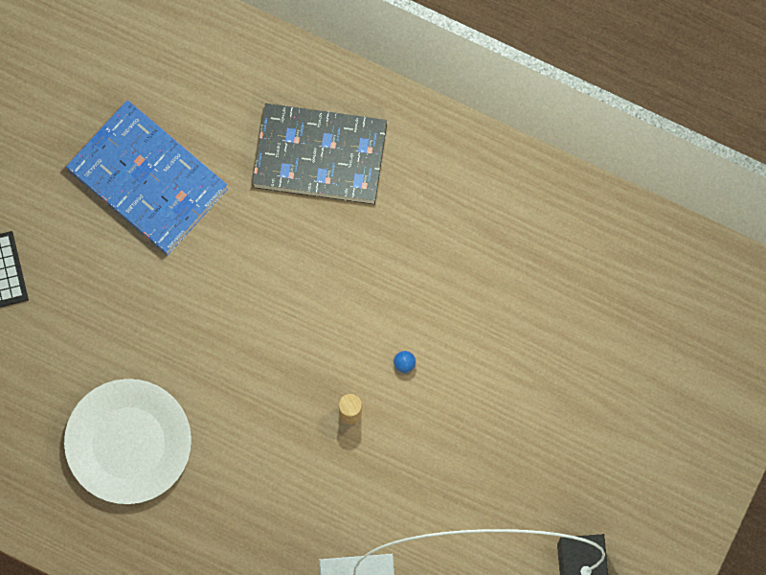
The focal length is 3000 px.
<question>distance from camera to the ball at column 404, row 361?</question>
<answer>~5.31 metres</answer>
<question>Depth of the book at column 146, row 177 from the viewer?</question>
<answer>~5.39 metres</answer>
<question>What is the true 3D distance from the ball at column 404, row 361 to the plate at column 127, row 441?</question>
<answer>~0.51 metres</answer>
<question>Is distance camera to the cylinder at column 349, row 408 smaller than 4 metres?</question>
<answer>no</answer>
